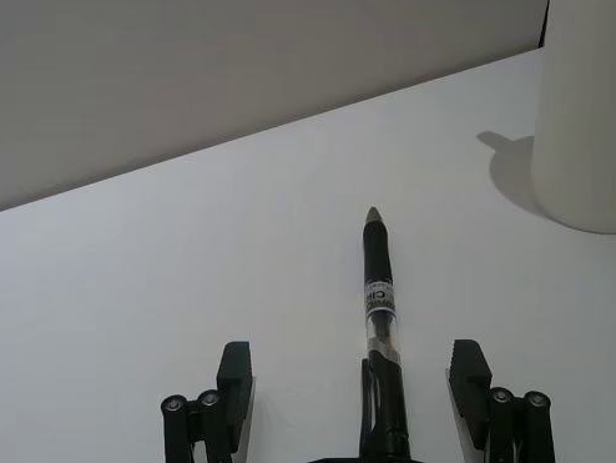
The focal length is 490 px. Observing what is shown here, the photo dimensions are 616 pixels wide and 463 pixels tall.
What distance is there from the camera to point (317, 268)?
22.7cm

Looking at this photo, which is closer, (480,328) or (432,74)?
(480,328)

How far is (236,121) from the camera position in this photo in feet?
1.095

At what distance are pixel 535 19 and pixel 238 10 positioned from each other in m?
0.260

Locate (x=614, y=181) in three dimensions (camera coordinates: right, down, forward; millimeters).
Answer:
(134, -22, 207)

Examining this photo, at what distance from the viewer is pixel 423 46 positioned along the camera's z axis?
14.52 inches

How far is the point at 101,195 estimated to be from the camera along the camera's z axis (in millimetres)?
290

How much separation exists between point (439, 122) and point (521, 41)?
0.156 m

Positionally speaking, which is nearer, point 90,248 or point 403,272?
point 403,272

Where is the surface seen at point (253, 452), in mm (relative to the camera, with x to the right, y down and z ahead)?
(-18, 74, 162)

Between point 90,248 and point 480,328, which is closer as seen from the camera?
point 480,328

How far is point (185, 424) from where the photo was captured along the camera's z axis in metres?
0.148

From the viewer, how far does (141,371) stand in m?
0.192

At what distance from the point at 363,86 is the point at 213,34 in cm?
11.8

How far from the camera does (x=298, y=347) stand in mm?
194

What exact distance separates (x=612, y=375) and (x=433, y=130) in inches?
7.55

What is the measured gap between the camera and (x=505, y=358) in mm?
179

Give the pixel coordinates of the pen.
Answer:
(379, 303)
